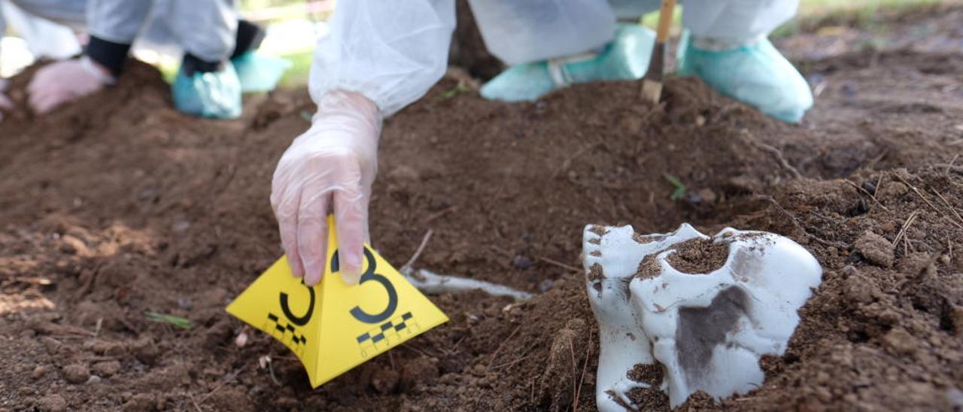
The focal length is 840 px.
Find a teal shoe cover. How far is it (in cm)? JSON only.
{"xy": [576, 68], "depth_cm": 113.2}
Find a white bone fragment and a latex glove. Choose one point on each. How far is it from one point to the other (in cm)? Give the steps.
White bone fragment: pixel (457, 284), depth ≈ 85.3 cm
Latex glove: pixel (329, 187), depth ≈ 73.5 cm
Offset across the image ≈ 14.5 cm
Depth offset = 85.3 - 73.5 = 11.8 cm
Total distance = √(offset across the image² + depth offset²) = √(14.5² + 11.8²) = 18.7 cm
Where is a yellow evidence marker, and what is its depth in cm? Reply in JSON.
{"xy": [337, 313], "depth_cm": 70.6}
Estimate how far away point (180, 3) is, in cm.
140.1
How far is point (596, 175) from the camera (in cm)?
92.7
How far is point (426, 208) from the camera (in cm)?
95.4
